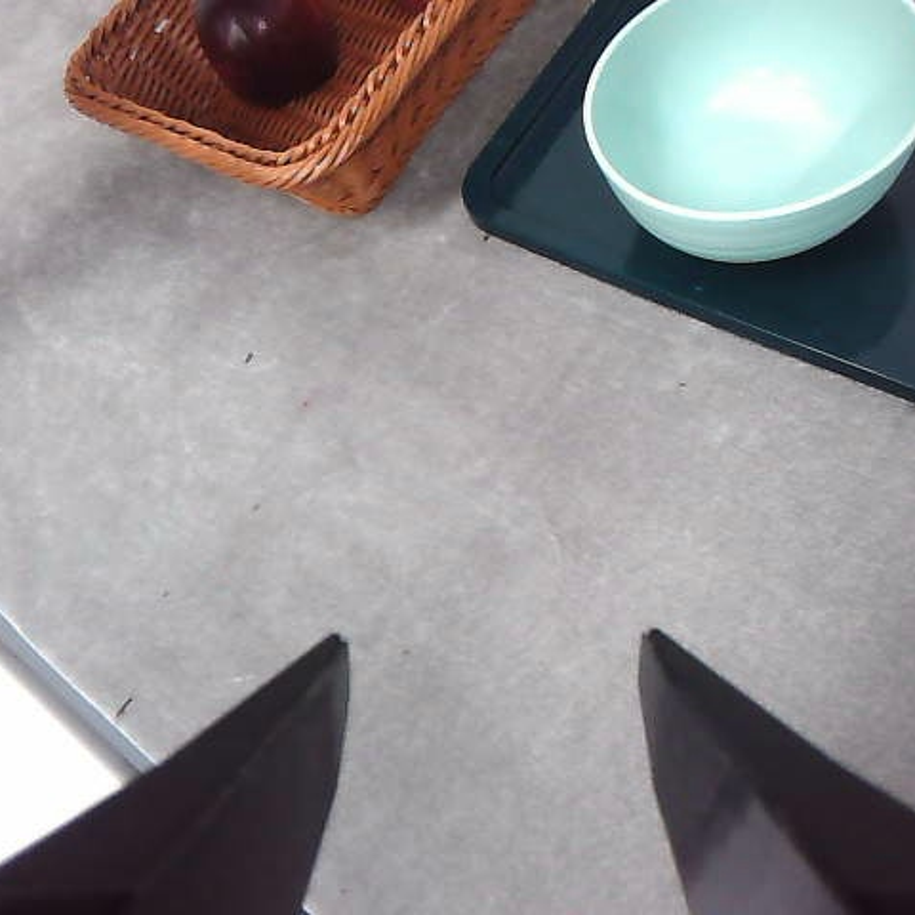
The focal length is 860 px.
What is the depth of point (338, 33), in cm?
45.6
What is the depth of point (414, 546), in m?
0.329
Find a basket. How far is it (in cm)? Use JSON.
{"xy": [323, 143], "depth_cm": 34.8}
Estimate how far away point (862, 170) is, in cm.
32.1
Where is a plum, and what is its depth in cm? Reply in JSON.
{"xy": [269, 40], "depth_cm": 41.4}
